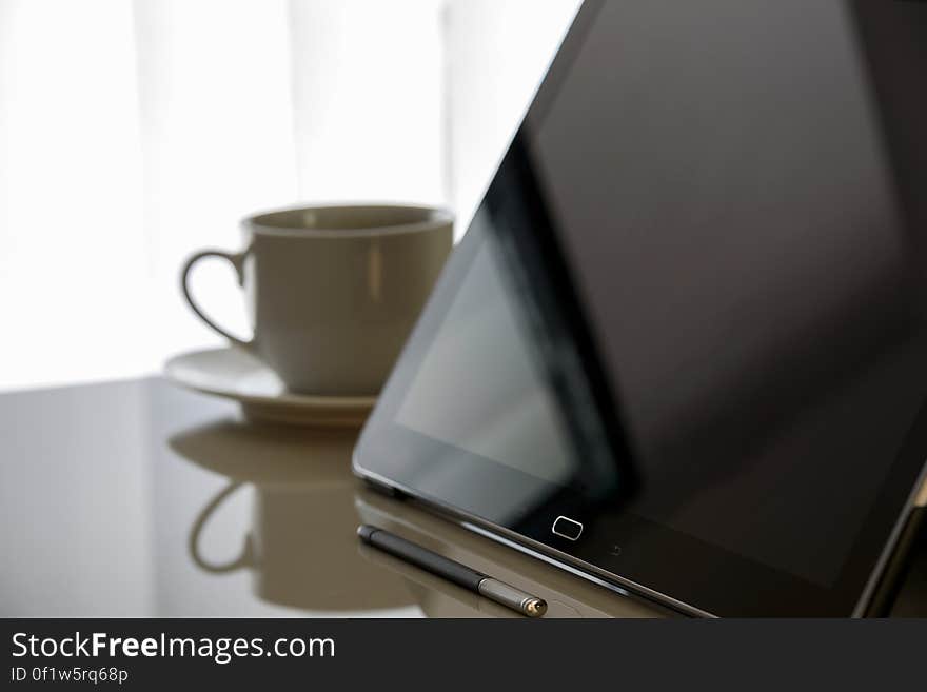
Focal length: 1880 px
Input: I'd like the distance from the camera to the coffee cup at (x=333, y=290).
Output: approx. 74.0 centimeters
Input: Would the coffee cup at (x=333, y=290) go between two walls 3 centimeters apart? (Y/N)
Output: N
Input: Does the width of the cup handle at (x=192, y=301) exceed 1.1 centimeters? (Y/N)
Output: Y
Input: How far back from the lens is the cup handle at (x=192, y=301)?
Output: approx. 79.2 centimeters
